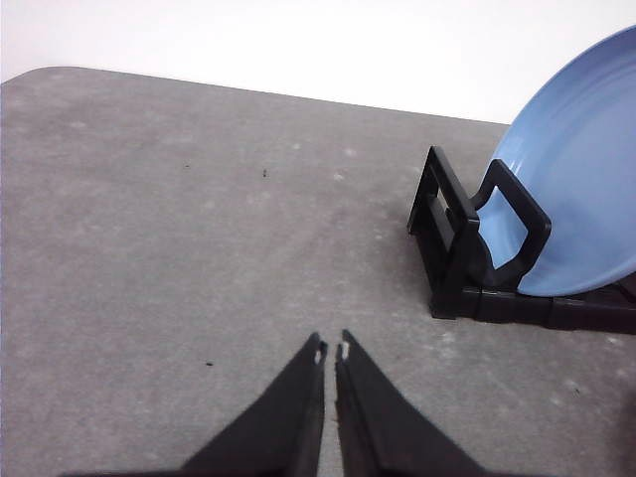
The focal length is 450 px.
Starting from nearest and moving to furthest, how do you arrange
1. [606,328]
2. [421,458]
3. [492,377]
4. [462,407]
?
[421,458]
[462,407]
[492,377]
[606,328]

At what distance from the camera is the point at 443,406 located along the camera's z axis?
25.0 cm

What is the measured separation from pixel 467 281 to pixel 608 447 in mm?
123

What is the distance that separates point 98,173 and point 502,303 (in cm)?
36.0

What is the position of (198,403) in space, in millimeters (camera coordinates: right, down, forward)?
(-67, 85, 231)

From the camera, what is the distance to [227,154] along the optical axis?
0.487 metres

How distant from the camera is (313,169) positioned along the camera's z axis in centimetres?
48.7

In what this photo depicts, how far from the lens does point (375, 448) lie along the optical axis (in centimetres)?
7.4

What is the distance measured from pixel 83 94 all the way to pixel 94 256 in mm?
358

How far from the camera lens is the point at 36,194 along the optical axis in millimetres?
372

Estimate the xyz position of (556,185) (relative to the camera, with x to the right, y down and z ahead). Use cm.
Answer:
(17.7, -4.1, 35.7)

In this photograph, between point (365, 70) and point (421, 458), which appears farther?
point (365, 70)

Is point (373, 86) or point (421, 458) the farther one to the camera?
point (373, 86)

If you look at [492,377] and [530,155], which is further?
[530,155]

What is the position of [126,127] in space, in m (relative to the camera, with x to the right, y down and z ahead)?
(-0.230, -0.124, 0.511)

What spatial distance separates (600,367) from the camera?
0.963 feet

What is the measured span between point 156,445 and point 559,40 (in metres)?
0.709

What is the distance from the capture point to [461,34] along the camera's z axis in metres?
0.646

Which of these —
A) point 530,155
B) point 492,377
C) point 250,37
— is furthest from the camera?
point 250,37

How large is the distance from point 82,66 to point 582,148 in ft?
2.218

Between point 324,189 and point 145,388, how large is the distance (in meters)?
0.266

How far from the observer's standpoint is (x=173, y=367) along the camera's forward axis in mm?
247

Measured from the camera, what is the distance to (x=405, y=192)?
0.470 meters
